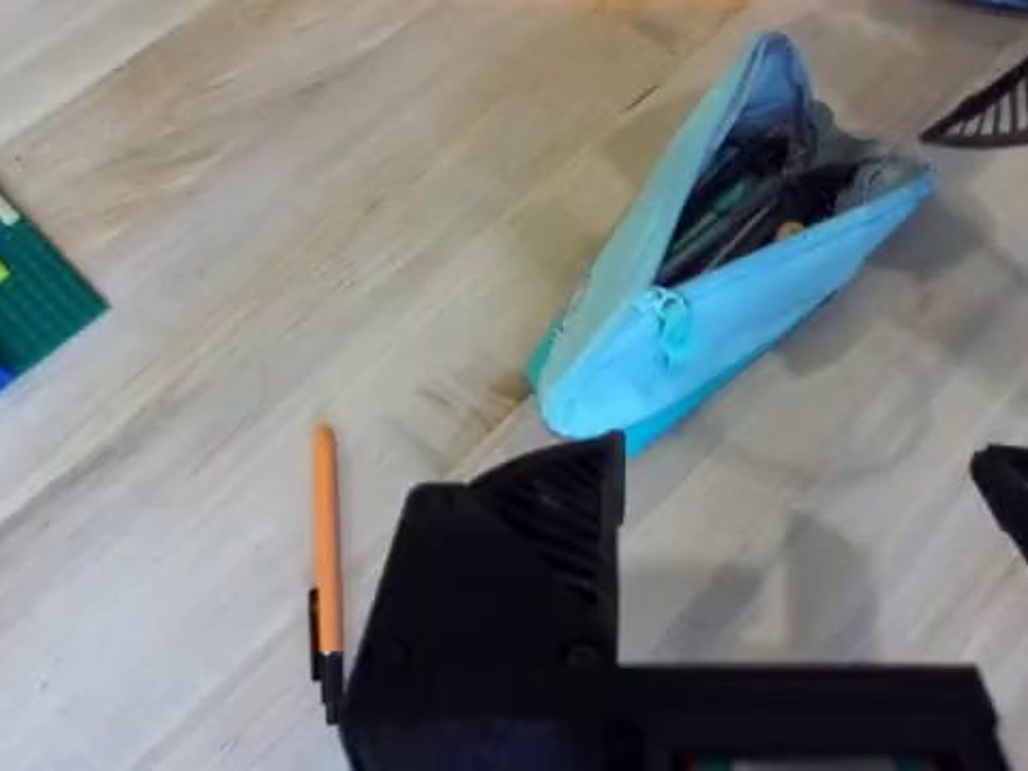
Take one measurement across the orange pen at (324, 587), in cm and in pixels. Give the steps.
Actual span ≈ 14.6 cm
Edge pixels: (320, 425), (329, 722)
Span in the image = √((329 - 320)² + (722 - 425)²) = 297 px
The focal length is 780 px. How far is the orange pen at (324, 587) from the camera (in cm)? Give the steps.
Depth = focal length · actual span / span in the image = 780 · 14.6 / 297 = 38.3 cm
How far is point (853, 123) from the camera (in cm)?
49.0
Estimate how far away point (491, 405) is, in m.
0.424
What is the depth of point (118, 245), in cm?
43.4
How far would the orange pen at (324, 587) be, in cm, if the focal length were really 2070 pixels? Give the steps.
Depth = focal length · actual span / span in the image = 2070 · 14.6 / 297 = 101.8 cm
